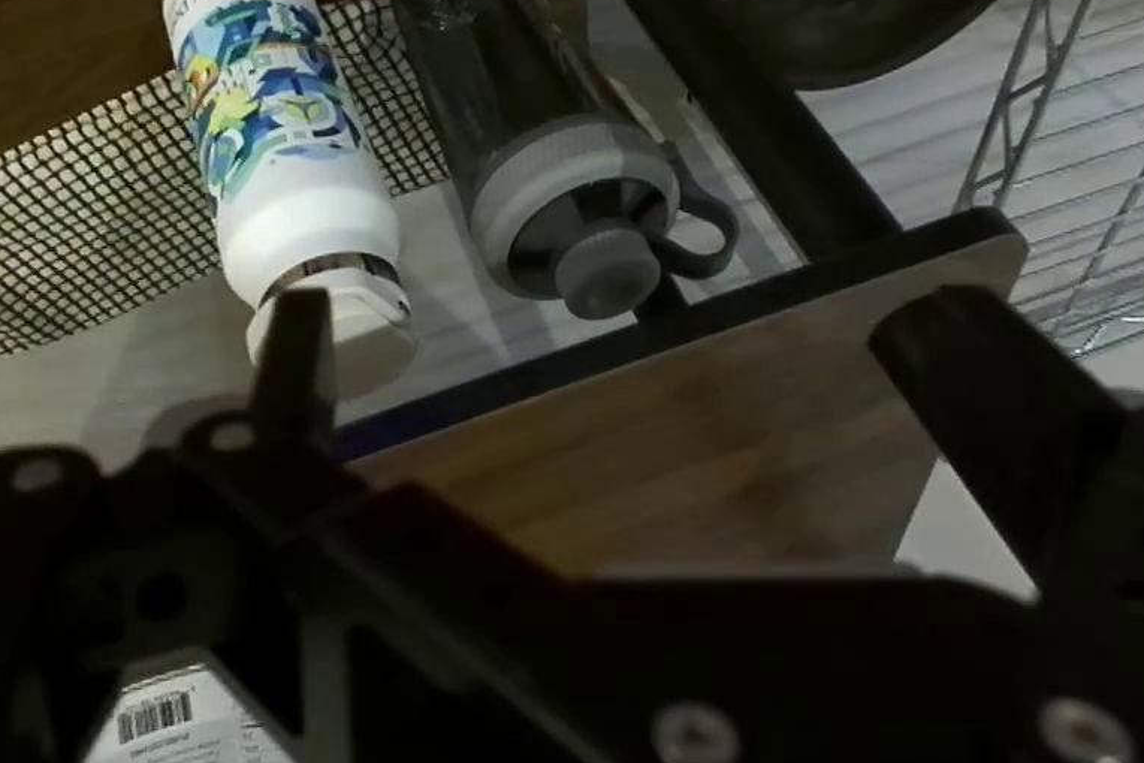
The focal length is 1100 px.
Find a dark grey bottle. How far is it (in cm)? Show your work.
Location: (500, 95)
Edge pixels: (459, 200), (600, 75)
Apparent size = √((600 - 459)² + (200 - 75)²) = 188 px
Physical size ≈ 8.7 cm
Depth = focal length × physical size / apparent size = 1100 × 8.7 / 188 = 50.9 cm
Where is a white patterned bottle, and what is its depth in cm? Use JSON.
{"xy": [284, 118], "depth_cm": 46.8}
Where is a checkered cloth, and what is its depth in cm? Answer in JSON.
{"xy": [65, 235], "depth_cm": 67.0}
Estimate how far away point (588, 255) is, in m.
0.456
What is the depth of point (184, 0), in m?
0.544
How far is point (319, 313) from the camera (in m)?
0.149
